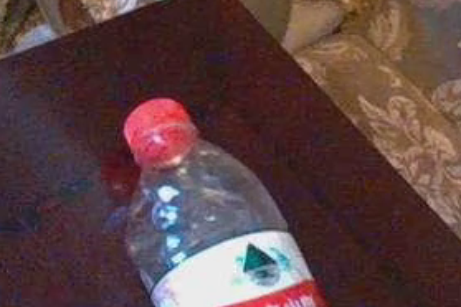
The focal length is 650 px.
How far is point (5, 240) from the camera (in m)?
0.27
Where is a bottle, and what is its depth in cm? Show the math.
Position in the image: (223, 271)
Endpoints: (152, 296), (287, 231)
Apparent size = sqrt((287 - 152)**2 + (296 - 231)**2) = 150 px
Physical size ~ 6.2 cm
Distance from the camera = focal length * physical size / apparent size = 650 * 6.2 / 150 = 26.9 cm
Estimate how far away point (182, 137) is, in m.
0.30
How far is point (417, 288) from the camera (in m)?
0.38
